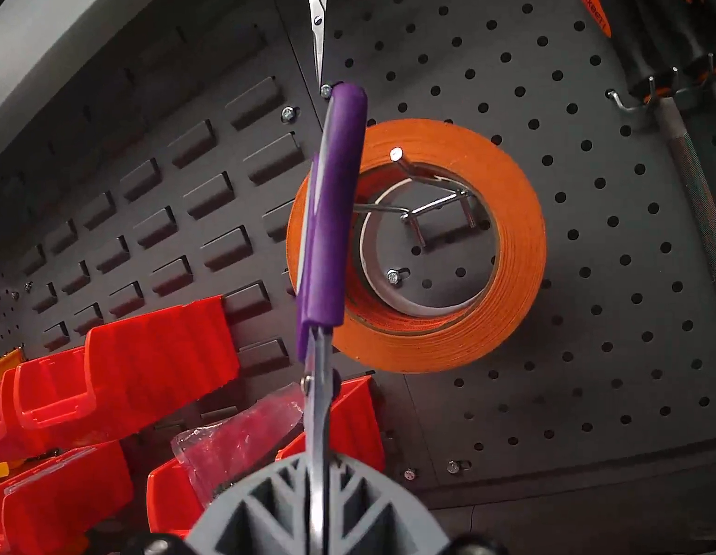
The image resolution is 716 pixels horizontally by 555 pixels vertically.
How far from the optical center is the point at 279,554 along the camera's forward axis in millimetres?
78

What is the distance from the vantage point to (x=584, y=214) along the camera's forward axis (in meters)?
0.294

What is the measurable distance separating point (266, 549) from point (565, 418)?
0.277 meters

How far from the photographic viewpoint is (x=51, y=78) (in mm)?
642

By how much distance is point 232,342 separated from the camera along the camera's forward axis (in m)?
0.390

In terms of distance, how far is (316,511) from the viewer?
0.092m

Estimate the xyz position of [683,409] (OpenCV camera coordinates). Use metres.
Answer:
(0.213, 0.081, 0.274)

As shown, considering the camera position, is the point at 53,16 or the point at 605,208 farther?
the point at 53,16

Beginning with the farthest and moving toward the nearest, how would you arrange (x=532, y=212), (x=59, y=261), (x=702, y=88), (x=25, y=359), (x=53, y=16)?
(x=53, y=16) > (x=25, y=359) > (x=59, y=261) > (x=702, y=88) > (x=532, y=212)

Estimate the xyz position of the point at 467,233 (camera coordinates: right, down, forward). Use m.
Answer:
(0.077, -0.032, 0.322)

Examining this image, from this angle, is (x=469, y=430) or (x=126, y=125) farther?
(x=126, y=125)

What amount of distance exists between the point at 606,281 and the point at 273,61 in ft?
0.984

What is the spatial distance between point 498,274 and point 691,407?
0.196 m

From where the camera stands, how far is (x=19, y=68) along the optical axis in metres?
0.673

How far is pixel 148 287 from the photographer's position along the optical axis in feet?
1.437

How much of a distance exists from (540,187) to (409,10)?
0.518 ft

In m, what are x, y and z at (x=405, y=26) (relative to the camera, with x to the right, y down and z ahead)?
(0.035, -0.182, 0.330)

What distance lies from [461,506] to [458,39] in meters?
0.341

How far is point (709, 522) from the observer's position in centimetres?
27.3

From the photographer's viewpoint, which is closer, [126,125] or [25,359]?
[126,125]

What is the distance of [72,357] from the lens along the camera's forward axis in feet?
1.087

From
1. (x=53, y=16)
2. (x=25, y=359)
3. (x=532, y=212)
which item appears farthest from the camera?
(x=53, y=16)

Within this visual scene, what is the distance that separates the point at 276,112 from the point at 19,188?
383 mm
